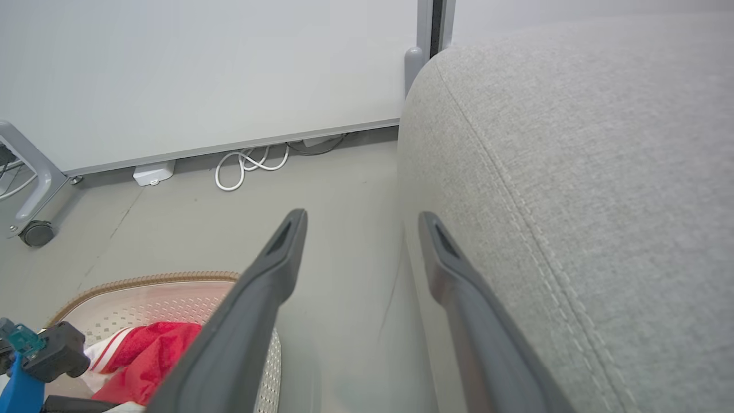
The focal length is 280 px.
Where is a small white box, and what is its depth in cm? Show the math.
Location: (152, 172)
Edge pixels: (134, 177), (173, 170)
Span in the image = √((173 − 134)² + (177 − 170)²) = 40 px
Actual span ≈ 9.8 cm
Depth = focal length × actual span / span in the image = 280 × 9.8 / 40 = 68.6 cm
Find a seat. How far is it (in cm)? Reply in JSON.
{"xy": [573, 172], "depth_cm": 14.5}
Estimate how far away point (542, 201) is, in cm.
14.5
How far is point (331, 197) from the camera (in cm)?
64.1
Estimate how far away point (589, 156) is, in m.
0.147
